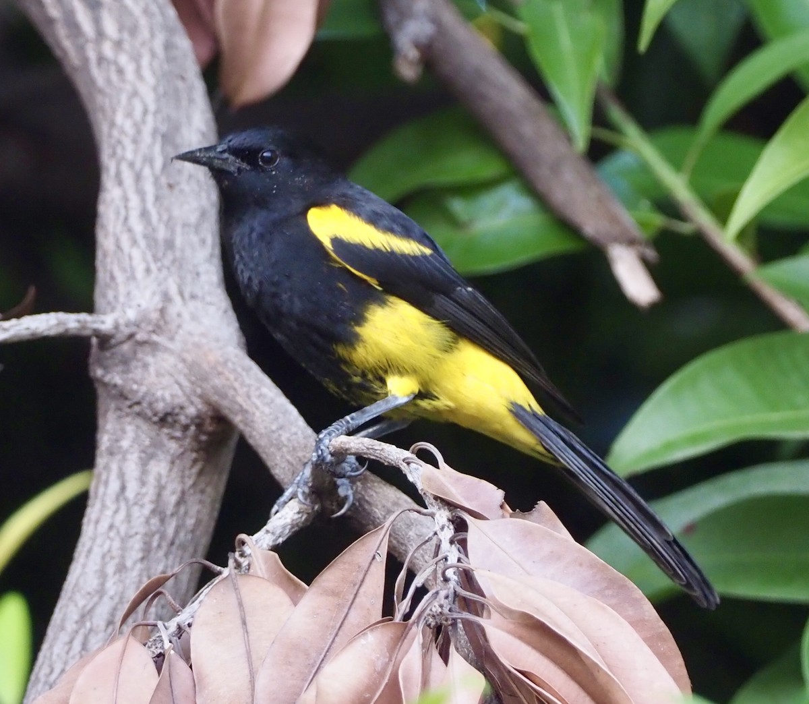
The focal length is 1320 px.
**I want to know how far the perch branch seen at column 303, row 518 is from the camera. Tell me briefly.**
Maybe 41.9 cm.

